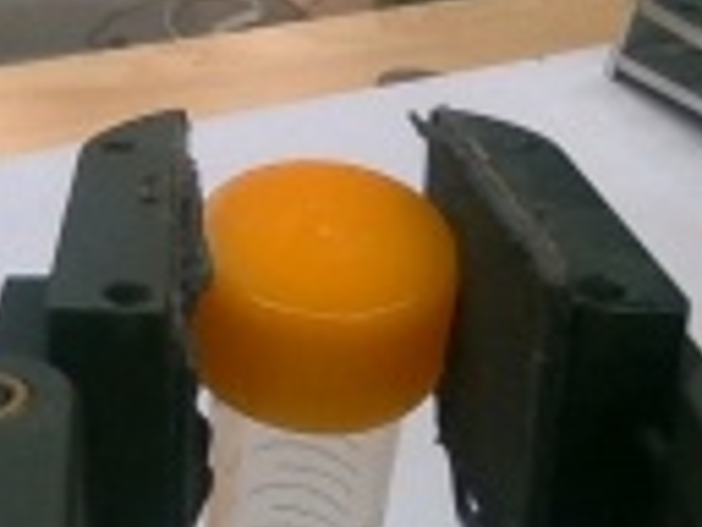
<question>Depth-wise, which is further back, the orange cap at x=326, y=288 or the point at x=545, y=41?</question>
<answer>point at x=545, y=41</answer>
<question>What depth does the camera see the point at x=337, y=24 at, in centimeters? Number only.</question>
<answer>62.4</answer>
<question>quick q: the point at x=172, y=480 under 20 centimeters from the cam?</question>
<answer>yes</answer>
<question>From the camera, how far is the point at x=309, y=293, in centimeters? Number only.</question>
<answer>9.5</answer>
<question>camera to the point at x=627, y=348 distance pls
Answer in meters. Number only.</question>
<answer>0.082</answer>
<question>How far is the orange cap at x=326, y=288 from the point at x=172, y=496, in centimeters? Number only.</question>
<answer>2.2</answer>
